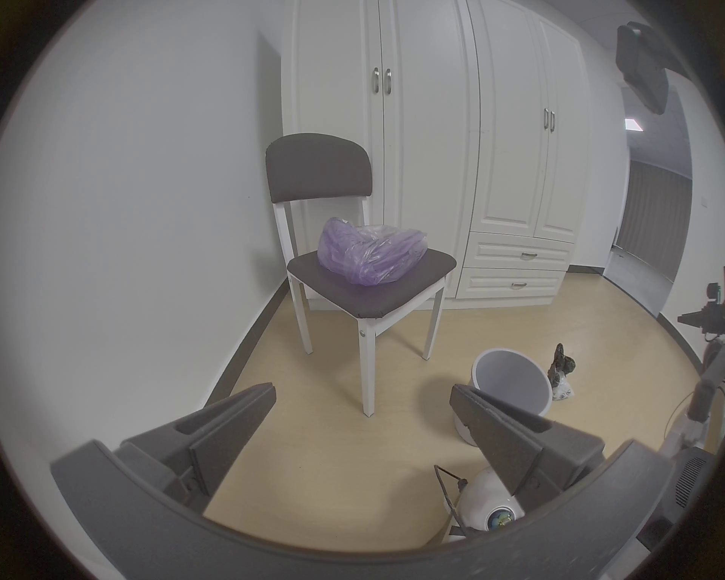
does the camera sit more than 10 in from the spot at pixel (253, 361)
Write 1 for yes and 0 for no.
1
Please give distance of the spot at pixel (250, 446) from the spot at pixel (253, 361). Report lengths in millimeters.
366 mm
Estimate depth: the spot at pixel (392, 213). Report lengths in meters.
0.78 m
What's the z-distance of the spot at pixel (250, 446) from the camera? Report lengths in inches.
18 in
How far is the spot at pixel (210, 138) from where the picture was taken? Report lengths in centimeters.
46 cm
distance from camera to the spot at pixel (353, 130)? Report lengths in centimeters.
61 cm
